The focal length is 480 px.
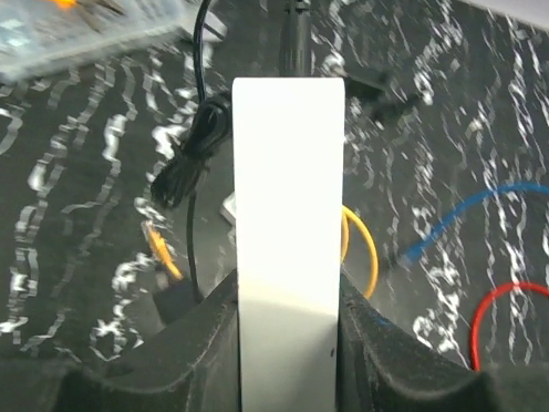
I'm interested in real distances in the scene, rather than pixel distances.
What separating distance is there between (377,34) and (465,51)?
0.139 metres

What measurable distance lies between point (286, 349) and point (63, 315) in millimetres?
387

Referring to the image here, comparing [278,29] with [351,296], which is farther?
[278,29]

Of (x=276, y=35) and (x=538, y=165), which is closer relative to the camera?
(x=276, y=35)

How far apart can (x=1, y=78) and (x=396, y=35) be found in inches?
18.83

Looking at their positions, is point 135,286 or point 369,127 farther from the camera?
point 369,127

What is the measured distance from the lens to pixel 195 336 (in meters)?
0.091

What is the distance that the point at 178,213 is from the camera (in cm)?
49.3

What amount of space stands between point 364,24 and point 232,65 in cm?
20.2

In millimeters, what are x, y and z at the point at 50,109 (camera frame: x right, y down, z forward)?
(-224, -97, 493)

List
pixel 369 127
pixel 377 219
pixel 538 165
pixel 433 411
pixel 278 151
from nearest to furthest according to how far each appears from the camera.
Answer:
pixel 433 411, pixel 278 151, pixel 377 219, pixel 369 127, pixel 538 165

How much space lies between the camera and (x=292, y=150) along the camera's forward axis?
97 mm

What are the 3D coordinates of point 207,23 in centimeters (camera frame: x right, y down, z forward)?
(-7.7, -21.0, 56.6)

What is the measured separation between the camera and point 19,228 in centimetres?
44.9

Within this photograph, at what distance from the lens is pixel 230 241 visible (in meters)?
0.497

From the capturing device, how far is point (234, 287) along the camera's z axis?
0.410 feet

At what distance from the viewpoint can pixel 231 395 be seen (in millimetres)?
97

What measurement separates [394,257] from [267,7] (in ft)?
1.135

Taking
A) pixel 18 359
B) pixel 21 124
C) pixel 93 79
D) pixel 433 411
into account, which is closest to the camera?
pixel 433 411

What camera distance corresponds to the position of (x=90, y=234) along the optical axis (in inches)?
18.24

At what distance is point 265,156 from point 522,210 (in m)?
0.615

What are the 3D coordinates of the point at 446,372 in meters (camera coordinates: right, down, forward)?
(0.027, 0.026, 0.072)

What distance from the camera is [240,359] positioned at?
110mm
